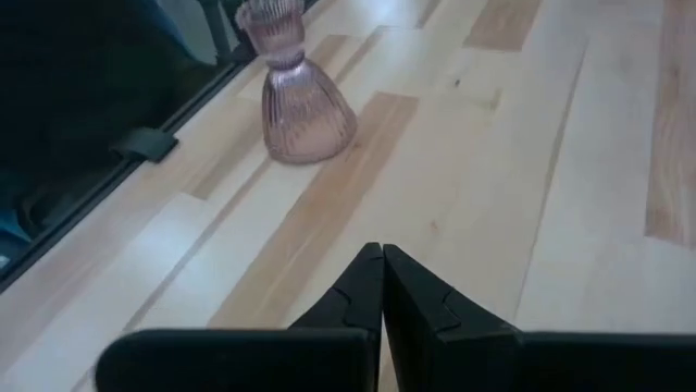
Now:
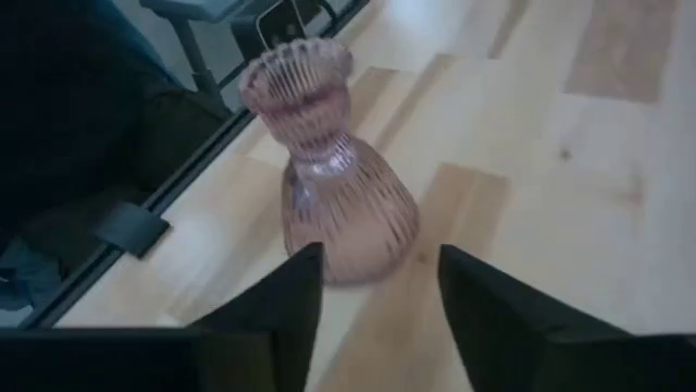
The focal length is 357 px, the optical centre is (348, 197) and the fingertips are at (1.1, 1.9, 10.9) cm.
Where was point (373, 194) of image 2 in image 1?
[325, 101]
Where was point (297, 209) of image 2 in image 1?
[272, 110]
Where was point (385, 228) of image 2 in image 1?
[332, 125]
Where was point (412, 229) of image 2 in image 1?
[351, 130]
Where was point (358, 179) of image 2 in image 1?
[315, 88]
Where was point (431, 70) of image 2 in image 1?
[374, 36]
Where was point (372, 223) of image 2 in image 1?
[323, 121]
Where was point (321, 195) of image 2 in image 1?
[288, 97]
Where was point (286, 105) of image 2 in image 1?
[266, 24]
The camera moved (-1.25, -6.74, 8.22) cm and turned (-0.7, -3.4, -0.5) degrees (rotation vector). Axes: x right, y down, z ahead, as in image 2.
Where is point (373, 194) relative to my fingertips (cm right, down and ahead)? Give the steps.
Match in image 1: (325, 101)
Lens distortion: small
Corrected for the turn = (325, 101) rotated by (0.7, 3.4, 0.5) degrees = (347, 96)
Disparity in y = 96 - 194 = -98 px
Pixels from centre = 96 - 197 = -101 px
Depth = (focal length * move down - pixels from centre * move ahead) / disparity = (357 * (-6.74) - (-101) * 8.22) / (-98) = (-2406.18 - (-830.22)) / (-98) = -1575.96 / (-98) = 16.1 cm
Right of the camera = (x - centre x) * depth / focal length = (373 - 348) * 16.1 / 357 = 1.1 cm
Down from the camera = (y - centre y) * depth / focal length = (194 - 197) * 16.1 / 357 = -0.1 cm
Offset = (right, down, depth) - fingertips = (1.1, -0.1, 16.1) - (1.1, 1.9, 10.9) = (0.0, -2.0, 5.2) cm
Would the fingertips close on that exact spot? no
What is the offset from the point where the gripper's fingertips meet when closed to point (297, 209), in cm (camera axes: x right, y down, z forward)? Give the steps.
Match in image 1: (272, 110)
Lens distortion: small
Corrected for the turn = (272, 110) rotated by (0.7, 3.4, 0.5) degrees = (294, 106)
Disparity in y = 106 - 209 = -103 px
Pixels from centre = 106 - 197 = -91 px
Depth = (focal length * move down - pixels from centre * move ahead) / disparity = (357 * (-6.74) - (-91) * 8.22) / (-103) = (-2406.18 - (-748.02)) / (-103) = -1658.16 / (-103) = 16.1 cm
Right of the camera = (x - centre x) * depth / focal length = (297 - 348) * 16.1 / 357 = -2.3 cm
Down from the camera = (y - centre y) * depth / focal length = (209 - 197) * 16.1 / 357 = 0.5 cm
Offset = (right, down, depth) - fingertips = (-2.3, 0.5, 16.1) - (1.1, 1.9, 10.9) = (-3.4, -1.4, 5.2) cm
Would the fingertips close on that exact spot? no
